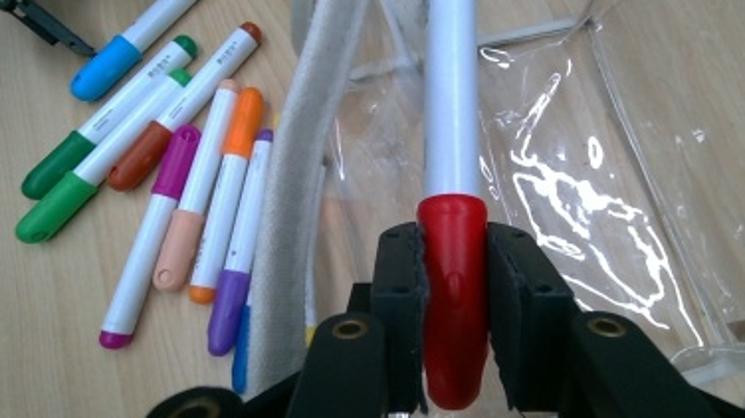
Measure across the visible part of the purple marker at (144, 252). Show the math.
True size ~ 13.5 cm
Opposite edges: (111, 347), (190, 125)
Apparent size = sqrt((190 - 111)**2 + (347 - 125)**2) = 236 px
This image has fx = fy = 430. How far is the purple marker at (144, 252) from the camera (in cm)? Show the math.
Depth = focal length * true size / apparent size = 430 * 13.5 / 236 = 24.6 cm
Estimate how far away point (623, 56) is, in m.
0.298
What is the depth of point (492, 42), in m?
0.291
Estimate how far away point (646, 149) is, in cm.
28.3
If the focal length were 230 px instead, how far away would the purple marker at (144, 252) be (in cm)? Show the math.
Depth = focal length * true size / apparent size = 230 * 13.5 / 236 = 13.2 cm
